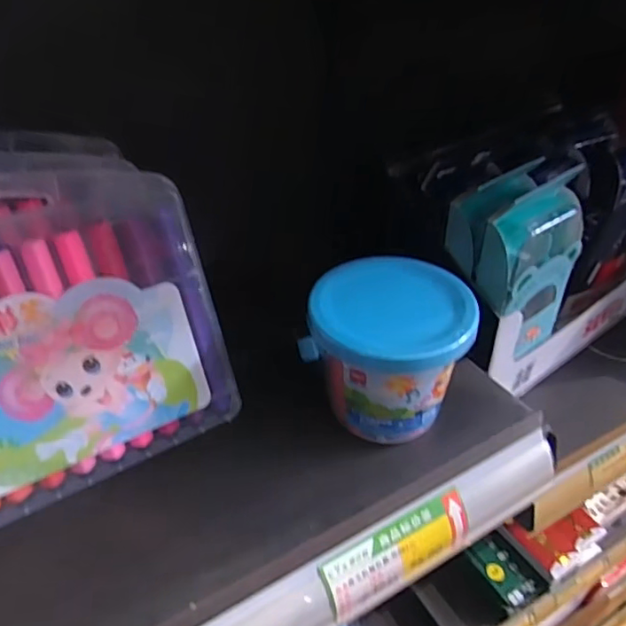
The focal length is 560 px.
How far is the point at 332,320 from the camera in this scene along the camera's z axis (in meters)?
0.30

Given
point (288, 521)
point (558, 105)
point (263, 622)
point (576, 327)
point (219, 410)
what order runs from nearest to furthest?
point (263, 622) → point (288, 521) → point (219, 410) → point (576, 327) → point (558, 105)

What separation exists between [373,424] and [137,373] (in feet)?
0.44

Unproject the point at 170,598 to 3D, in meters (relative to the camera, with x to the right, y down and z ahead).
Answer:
(-0.067, 0.135, 0.265)

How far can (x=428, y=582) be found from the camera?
62.0 centimetres

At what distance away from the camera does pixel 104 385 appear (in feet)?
0.98

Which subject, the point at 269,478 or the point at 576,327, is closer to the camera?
the point at 269,478

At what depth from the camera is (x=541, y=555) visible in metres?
0.59

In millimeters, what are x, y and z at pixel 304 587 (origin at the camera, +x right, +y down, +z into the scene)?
(-4, 134, 273)

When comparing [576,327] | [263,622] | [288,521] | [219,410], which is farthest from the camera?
[576,327]

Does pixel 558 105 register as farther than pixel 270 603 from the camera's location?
Yes

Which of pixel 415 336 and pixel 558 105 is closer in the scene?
pixel 415 336

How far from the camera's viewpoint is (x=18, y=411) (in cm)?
28.1

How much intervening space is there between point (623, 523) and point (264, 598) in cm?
57.2

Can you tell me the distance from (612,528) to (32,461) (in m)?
0.65

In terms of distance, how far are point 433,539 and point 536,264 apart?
183 mm

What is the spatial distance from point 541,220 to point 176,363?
0.24 m

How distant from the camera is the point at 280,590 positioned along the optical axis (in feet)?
0.89

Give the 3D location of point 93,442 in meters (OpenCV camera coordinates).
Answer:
(-0.118, 0.070, 0.301)

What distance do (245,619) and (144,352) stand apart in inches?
5.62

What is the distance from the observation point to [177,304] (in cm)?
31.0

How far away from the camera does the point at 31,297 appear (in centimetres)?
27.8

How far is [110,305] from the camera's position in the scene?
0.964 ft
